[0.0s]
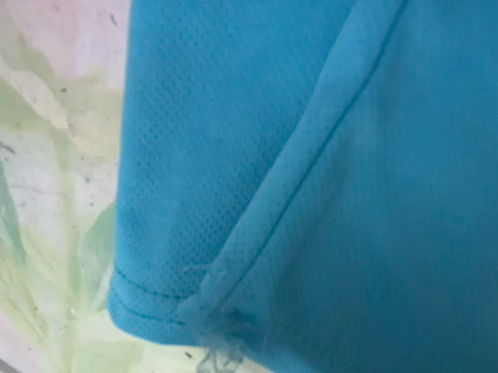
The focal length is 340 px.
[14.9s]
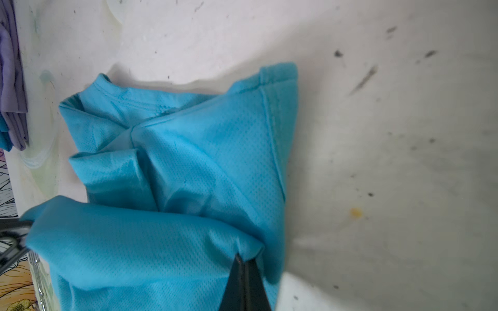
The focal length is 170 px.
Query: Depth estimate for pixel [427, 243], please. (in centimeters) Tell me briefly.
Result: From the lens, pixel [427, 243] is about 6.4 centimeters away.
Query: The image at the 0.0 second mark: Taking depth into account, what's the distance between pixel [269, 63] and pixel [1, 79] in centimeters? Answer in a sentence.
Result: The real-world distance between pixel [269, 63] and pixel [1, 79] is approximately 8.5 centimeters.
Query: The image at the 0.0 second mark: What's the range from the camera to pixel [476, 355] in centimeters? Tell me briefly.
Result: Measured from the camera, pixel [476, 355] is 7.2 centimeters away.
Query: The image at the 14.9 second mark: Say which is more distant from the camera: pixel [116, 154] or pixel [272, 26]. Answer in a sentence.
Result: As for pixel [116, 154] and pixel [272, 26], the farther away is pixel [116, 154].
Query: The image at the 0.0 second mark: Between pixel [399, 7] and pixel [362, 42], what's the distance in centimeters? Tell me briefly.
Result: The Euclidean distance from pixel [399, 7] to pixel [362, 42] measures 0.9 centimeters.
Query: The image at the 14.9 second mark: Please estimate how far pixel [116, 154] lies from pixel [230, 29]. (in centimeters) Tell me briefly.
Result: As the crow flies, pixel [116, 154] to pixel [230, 29] is 10.4 centimeters.
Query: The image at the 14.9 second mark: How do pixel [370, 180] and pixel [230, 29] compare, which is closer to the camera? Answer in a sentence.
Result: When pixel [370, 180] and pixel [230, 29] are compared by distance to the camera, the closer is pixel [370, 180].
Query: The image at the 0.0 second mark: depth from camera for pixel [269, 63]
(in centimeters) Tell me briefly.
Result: The depth of pixel [269, 63] is 7.9 centimeters.
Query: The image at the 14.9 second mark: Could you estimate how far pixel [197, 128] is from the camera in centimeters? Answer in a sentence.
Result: The distance between the camera and pixel [197, 128] comes out to 9.1 centimeters.
